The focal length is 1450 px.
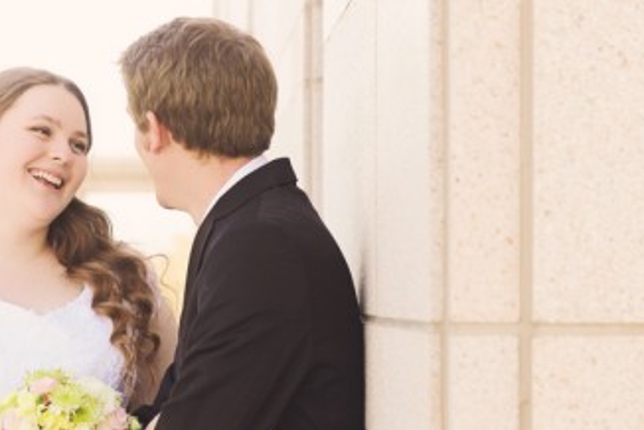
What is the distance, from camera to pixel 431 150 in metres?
2.38

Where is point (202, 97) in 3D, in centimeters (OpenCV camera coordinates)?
(-25, -25, 307)

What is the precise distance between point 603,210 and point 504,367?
0.98 ft

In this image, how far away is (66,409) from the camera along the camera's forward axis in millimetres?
3296

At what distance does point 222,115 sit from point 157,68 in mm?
172

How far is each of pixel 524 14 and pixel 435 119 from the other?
0.72ft

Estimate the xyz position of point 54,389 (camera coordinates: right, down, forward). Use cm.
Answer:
(-62, 41, 335)

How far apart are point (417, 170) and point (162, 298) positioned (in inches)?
73.6

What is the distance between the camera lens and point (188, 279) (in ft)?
10.2

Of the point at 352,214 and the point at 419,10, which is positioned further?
the point at 352,214

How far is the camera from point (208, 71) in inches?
120

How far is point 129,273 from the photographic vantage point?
13.6 feet

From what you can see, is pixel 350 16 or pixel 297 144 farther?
pixel 297 144

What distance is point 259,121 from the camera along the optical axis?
3.14 metres

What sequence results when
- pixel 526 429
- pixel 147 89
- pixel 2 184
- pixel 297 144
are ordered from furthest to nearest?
pixel 297 144 > pixel 2 184 > pixel 147 89 > pixel 526 429

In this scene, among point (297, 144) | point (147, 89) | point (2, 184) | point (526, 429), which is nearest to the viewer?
point (526, 429)

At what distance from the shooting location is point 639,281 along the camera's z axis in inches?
92.8

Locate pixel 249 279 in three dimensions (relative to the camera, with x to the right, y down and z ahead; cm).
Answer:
(-14, 12, 273)

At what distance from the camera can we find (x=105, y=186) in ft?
93.1

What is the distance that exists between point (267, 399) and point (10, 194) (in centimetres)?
140

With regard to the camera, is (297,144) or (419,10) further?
(297,144)

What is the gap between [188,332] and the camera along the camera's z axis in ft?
9.26

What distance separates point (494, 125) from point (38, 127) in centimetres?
181
